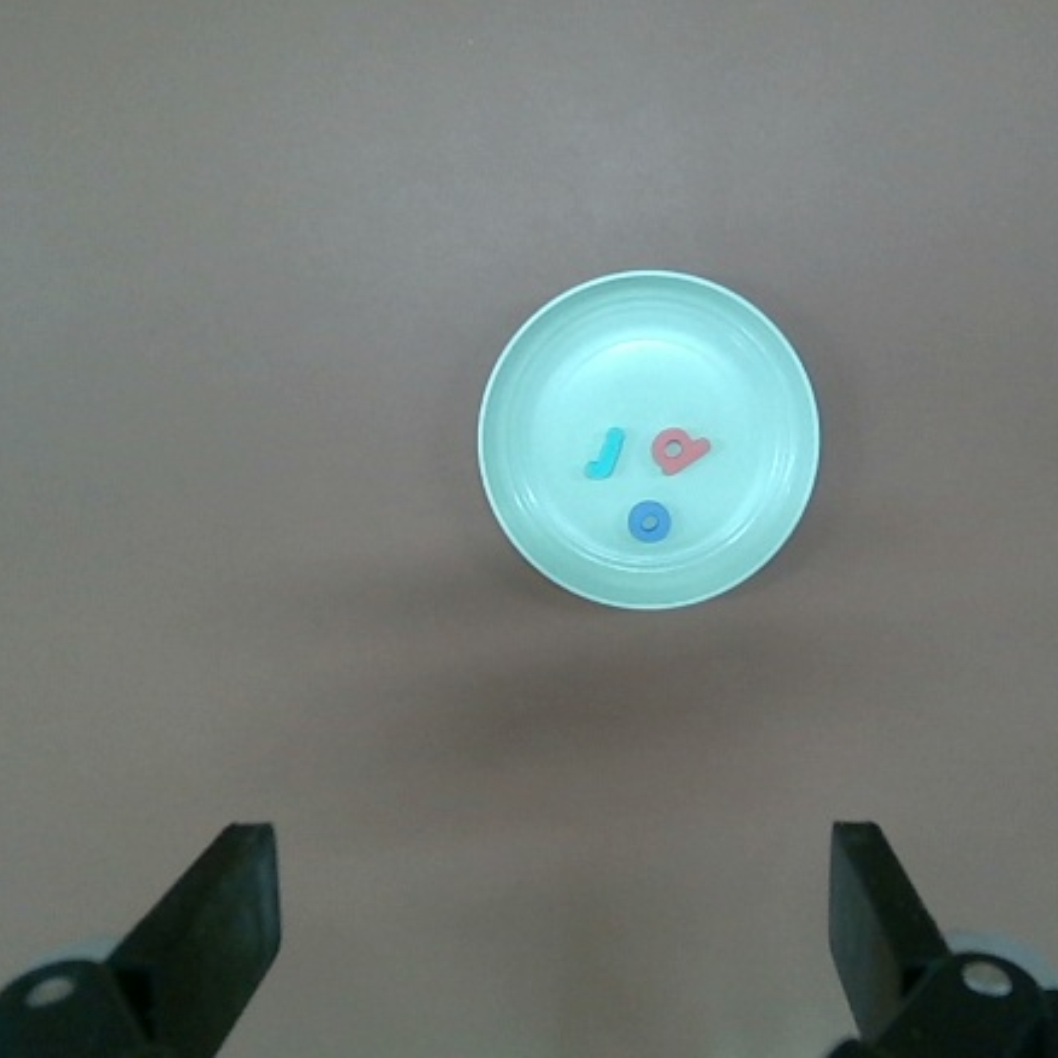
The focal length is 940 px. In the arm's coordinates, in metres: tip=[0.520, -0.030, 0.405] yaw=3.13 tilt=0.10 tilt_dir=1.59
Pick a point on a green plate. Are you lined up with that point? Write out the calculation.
Green plate: pixel (561, 370)
Where the gripper would land: (596, 465)
Offset right in the image ≈ -0.020 m
Offset up in the image ≈ 0.057 m
Image right, in the arm's axes = (cos(yaw), sin(yaw)) = (cos(3.13), sin(3.13)) = (-1.000, 0.012)
Image up, in the arm's axes = (-sin(yaw), cos(yaw)) = (-0.012, -1.000)
Move = offset right × image right + offset up × image up = -0.020 × (-1.000, 0.012) + 0.057 × (-0.012, -1.000) = (0.019, -0.057) m
New position = tip + move = (0.520, -0.030) + (0.019, -0.057) = (0.539, -0.087) m
Length of the move = √(0.019² + (-0.057)²) = 0.060 m
Lined up (within 0.02 m)? 0.060 ≥ 0.02, so no
